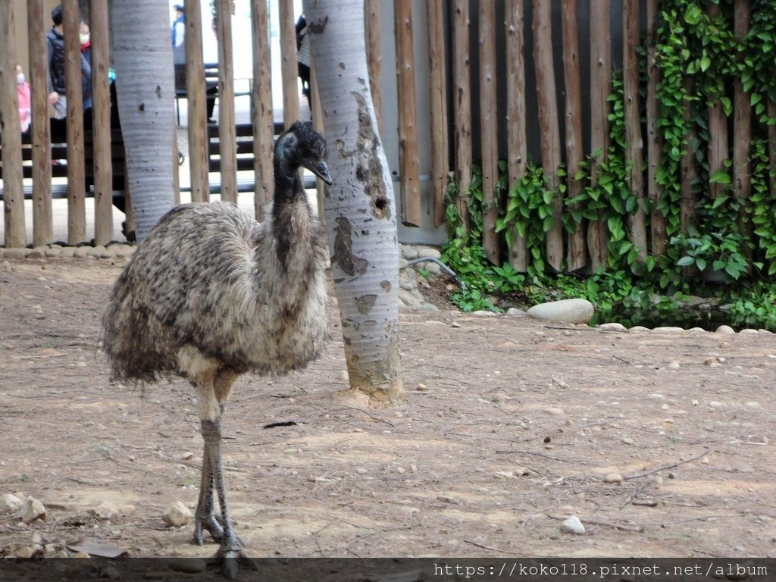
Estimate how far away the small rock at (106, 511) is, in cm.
785.9
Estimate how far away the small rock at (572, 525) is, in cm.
754.7
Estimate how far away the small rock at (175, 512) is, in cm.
778.5
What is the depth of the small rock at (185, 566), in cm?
707.0
